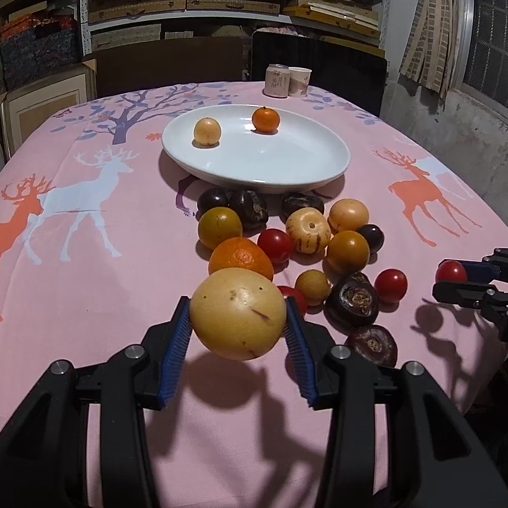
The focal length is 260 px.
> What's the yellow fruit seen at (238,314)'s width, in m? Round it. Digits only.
0.04
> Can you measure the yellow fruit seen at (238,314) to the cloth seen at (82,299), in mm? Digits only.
146
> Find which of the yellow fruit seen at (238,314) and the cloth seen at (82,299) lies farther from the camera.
cloth
